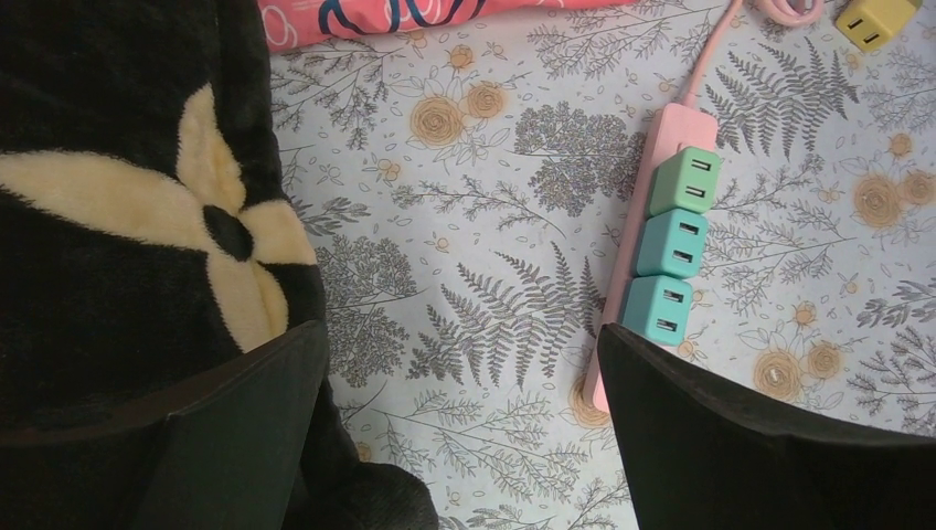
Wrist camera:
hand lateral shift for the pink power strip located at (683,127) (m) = right: 0.158
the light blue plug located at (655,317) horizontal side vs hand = right
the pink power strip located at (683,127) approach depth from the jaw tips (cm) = 22.1
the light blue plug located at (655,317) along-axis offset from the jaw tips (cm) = 7.8
